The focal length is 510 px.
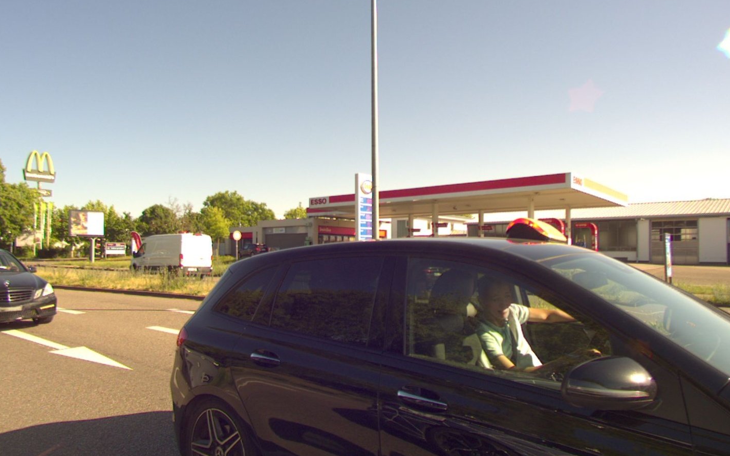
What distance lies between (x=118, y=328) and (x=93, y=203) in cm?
7042

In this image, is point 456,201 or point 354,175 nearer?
point 354,175

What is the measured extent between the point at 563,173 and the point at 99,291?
2792 cm

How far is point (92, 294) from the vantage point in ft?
53.4

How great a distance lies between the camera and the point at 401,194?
41.1 m

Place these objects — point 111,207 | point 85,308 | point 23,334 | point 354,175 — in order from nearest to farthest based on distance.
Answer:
point 23,334
point 85,308
point 354,175
point 111,207

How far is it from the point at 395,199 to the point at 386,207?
15.1 feet

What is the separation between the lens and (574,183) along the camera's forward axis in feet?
110

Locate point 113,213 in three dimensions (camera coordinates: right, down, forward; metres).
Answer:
(-35.43, -1.97, 70.28)

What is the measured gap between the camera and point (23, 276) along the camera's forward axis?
379 inches

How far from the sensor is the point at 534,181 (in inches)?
1362

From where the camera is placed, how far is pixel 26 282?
937cm

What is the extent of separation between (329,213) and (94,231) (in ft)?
85.8

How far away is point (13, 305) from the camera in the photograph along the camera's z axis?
28.9ft

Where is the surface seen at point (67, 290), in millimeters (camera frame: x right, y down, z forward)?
(-10496, 2151, 17390)

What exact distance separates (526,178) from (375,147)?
25.8 metres

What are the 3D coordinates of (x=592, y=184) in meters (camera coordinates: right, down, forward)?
(15.82, -2.93, 36.79)

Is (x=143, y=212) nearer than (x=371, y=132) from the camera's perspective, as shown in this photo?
No

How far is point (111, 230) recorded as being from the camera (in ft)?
227

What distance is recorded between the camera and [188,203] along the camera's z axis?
4833cm

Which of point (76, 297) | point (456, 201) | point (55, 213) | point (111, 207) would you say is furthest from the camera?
point (55, 213)

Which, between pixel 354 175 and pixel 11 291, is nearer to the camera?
pixel 11 291

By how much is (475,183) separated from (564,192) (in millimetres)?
6045
